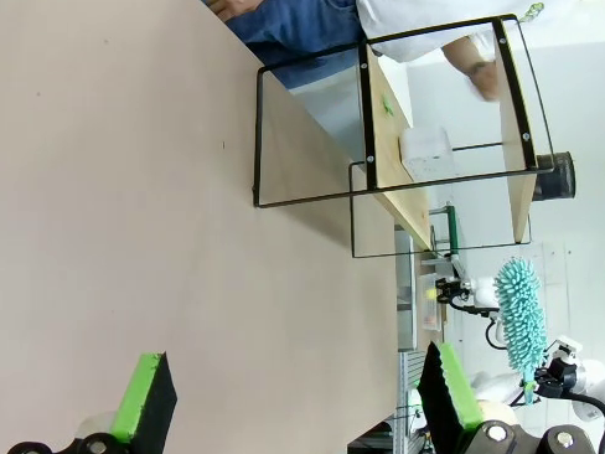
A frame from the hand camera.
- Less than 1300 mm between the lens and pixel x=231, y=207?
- Yes
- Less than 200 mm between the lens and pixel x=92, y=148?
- No
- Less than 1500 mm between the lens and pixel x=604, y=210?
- No
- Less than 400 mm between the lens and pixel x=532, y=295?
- No
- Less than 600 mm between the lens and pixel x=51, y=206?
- Yes
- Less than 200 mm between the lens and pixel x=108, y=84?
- No
